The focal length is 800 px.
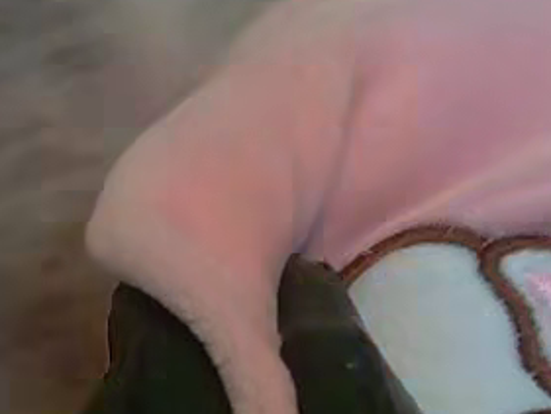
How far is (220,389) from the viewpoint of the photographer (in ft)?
0.217

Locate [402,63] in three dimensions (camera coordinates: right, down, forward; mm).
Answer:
(16, -19, 108)

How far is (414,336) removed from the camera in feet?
0.319

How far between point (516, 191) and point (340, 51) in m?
0.031

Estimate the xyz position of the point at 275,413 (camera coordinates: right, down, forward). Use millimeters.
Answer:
(0, 17, 65)

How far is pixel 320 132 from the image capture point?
0.100 m

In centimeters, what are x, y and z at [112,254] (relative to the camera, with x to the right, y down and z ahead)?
(-1.6, 0.5, 7.9)

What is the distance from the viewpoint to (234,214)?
8.1cm

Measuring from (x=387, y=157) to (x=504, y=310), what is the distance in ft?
0.078

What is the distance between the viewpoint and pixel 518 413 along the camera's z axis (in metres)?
0.095

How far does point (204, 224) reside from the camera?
0.078m

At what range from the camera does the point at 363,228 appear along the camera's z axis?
0.338 ft

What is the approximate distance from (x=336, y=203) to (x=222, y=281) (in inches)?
1.27

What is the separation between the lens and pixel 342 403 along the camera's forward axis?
0.066 m

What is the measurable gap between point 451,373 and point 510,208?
0.096 ft

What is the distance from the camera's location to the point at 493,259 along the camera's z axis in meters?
0.109
